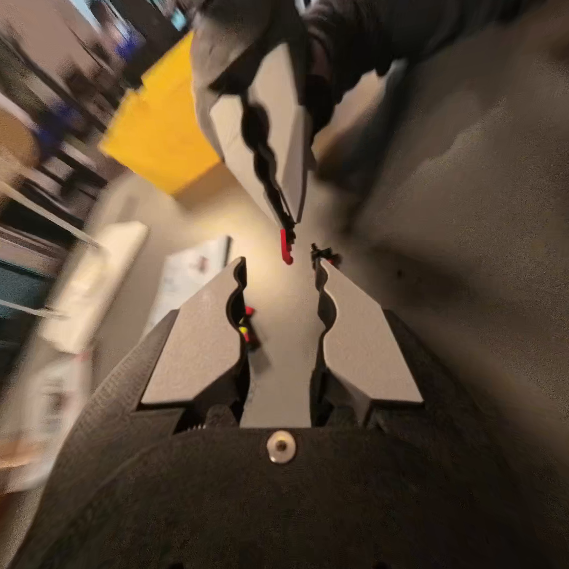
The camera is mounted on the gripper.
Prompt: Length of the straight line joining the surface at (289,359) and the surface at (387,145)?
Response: About 20.5 cm

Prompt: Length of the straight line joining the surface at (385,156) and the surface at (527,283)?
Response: About 14.8 cm

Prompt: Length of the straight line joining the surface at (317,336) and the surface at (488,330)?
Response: About 9.4 cm

